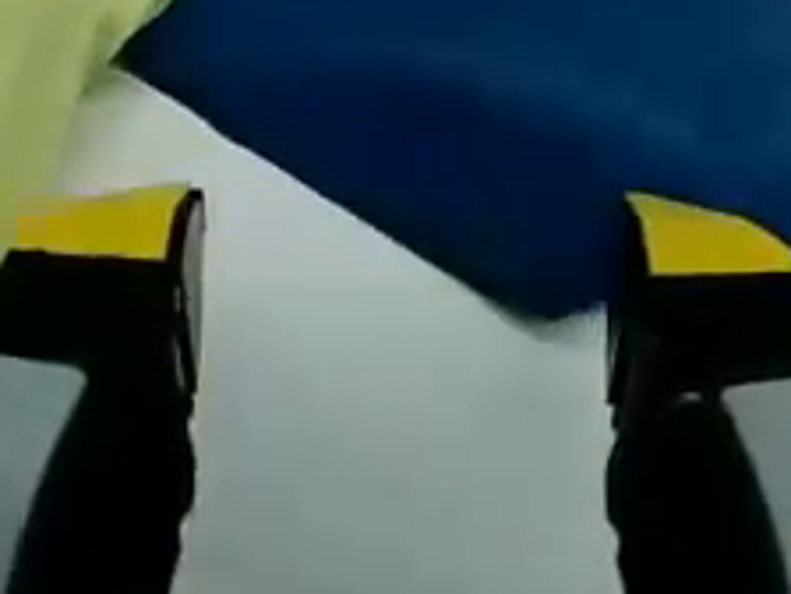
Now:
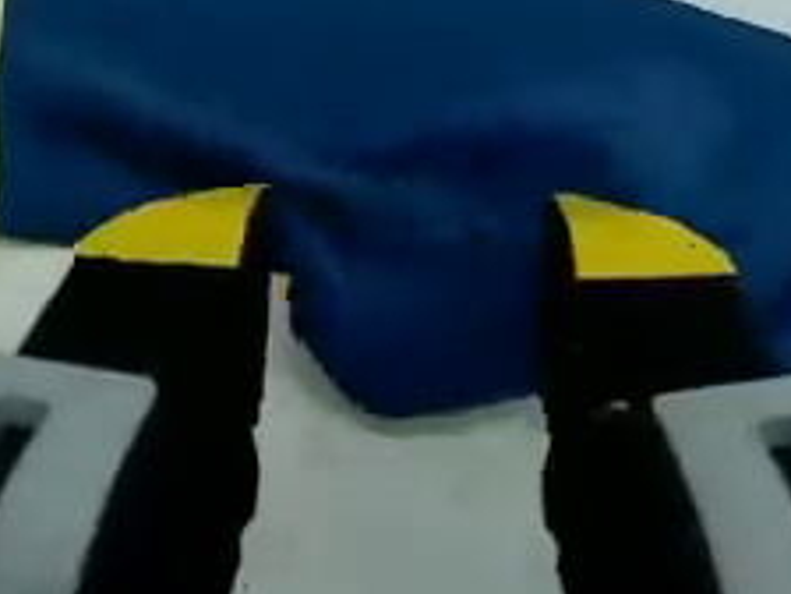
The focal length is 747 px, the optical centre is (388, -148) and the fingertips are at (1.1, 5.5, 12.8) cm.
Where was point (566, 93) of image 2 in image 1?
[695, 51]
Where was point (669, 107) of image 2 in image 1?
[776, 71]
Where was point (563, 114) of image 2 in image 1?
[689, 67]
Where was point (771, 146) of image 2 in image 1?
out of view
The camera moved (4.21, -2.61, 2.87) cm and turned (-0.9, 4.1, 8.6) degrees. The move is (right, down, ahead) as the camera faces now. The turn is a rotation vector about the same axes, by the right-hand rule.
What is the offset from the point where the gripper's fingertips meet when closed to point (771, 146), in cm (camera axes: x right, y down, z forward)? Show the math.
In image 1: out of view, so can't triangulate
Estimated depth ≈ 13.4 cm
Right of the camera ≈ 8.1 cm
Down from the camera ≈ 6.2 cm
From the fingertips = (right, down, depth) - fingertips = (8.1, 6.2, 13.4) - (1.1, 5.5, 12.8) = (7.0, 0.7, 0.6) cm
Would the fingertips close on that exact spot? no
